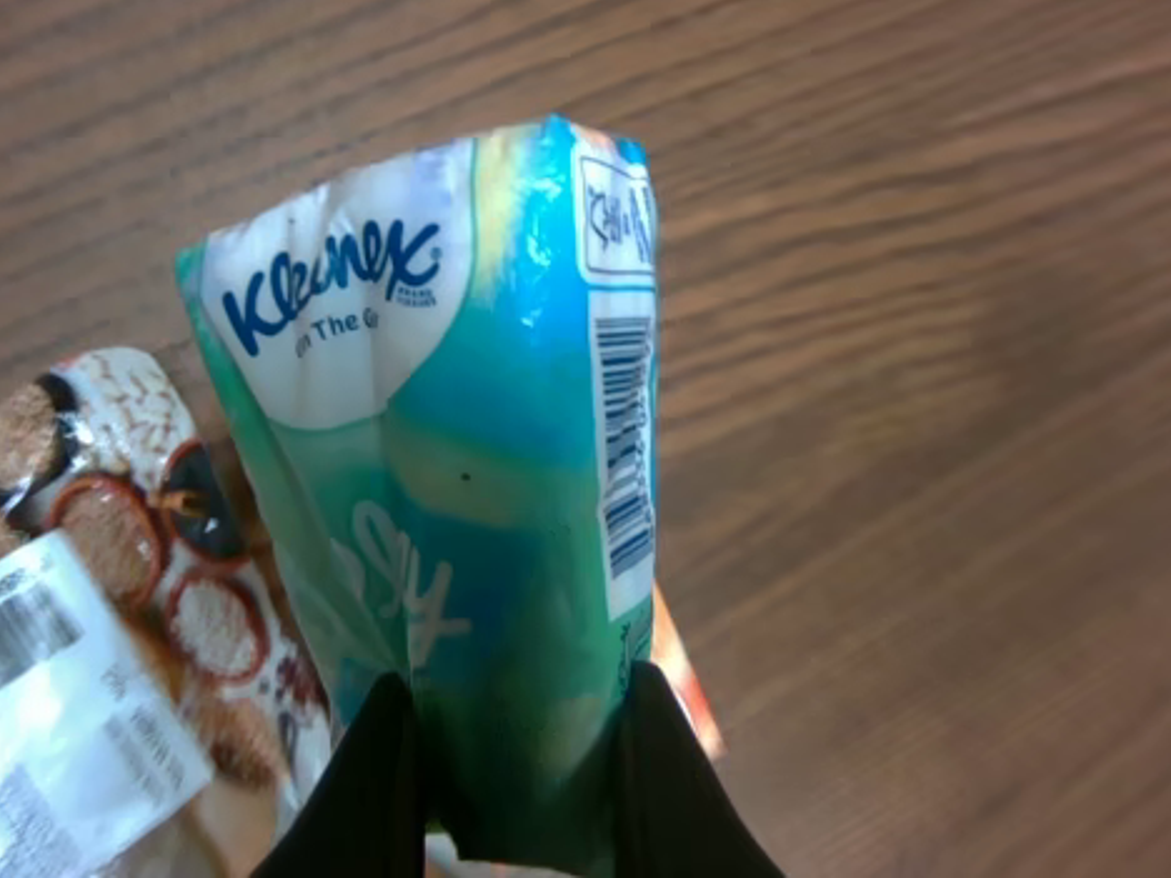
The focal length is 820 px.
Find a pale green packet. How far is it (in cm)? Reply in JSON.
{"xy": [421, 306], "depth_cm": 7.8}
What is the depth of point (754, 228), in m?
0.193
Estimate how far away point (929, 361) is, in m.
0.203
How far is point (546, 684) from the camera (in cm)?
8.0
